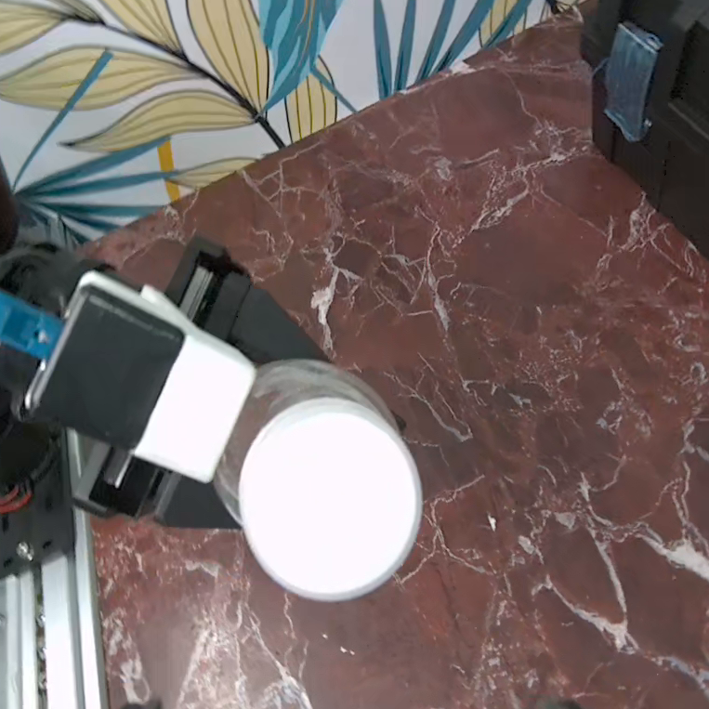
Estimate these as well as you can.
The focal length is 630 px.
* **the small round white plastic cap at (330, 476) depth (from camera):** 12.8 centimetres
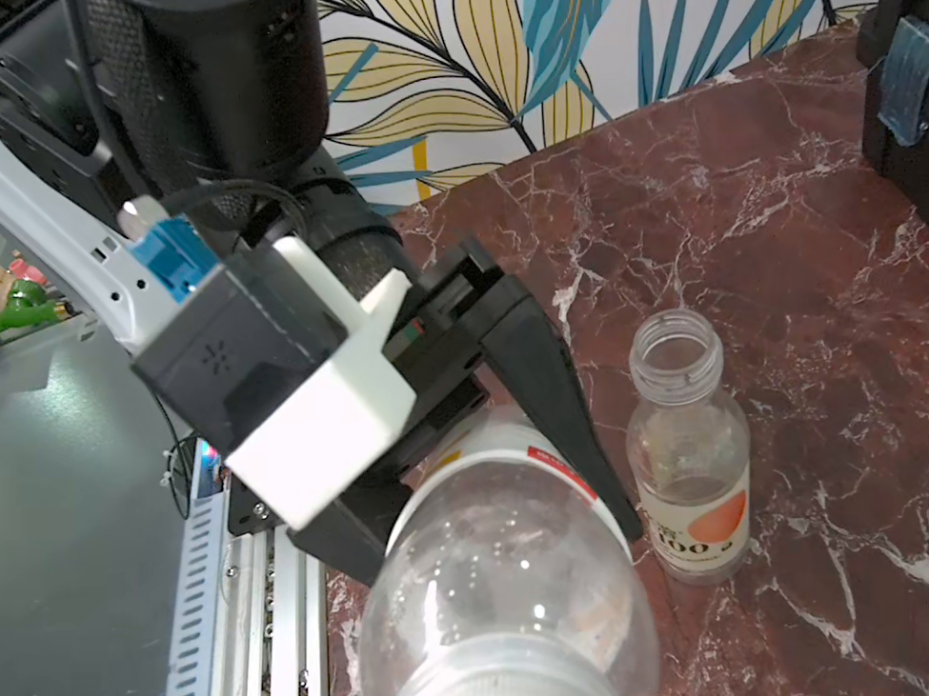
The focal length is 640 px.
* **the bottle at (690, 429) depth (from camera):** 30.9 centimetres
